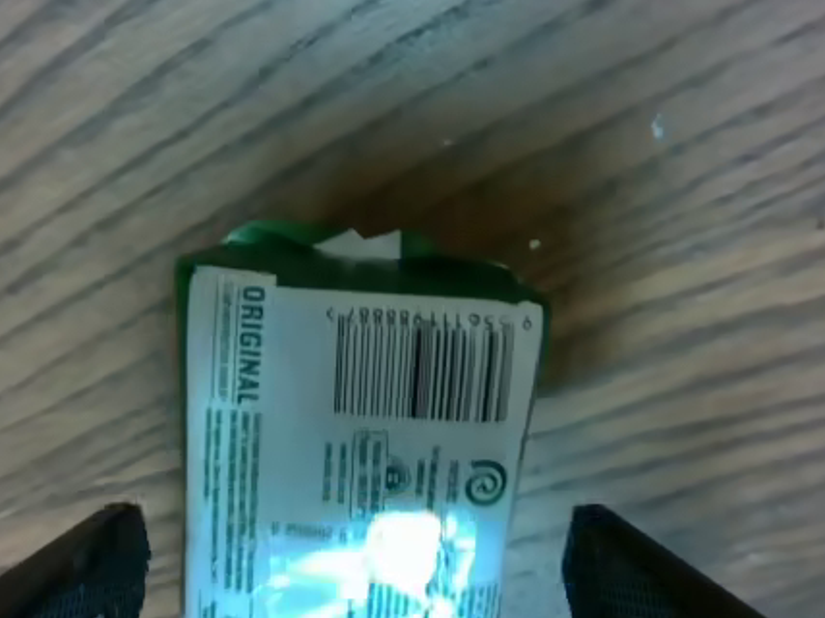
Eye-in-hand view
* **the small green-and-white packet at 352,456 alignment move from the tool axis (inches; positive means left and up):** (0.0, 0.6)
